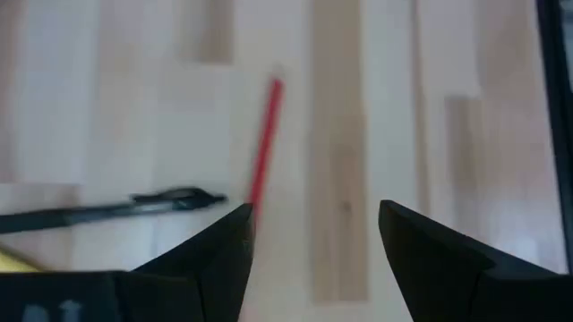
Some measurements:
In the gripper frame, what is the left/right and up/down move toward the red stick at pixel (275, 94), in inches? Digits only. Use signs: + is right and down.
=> (-0.8, -1.3)
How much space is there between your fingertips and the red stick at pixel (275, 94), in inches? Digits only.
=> 4.2
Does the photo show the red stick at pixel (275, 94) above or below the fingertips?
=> above
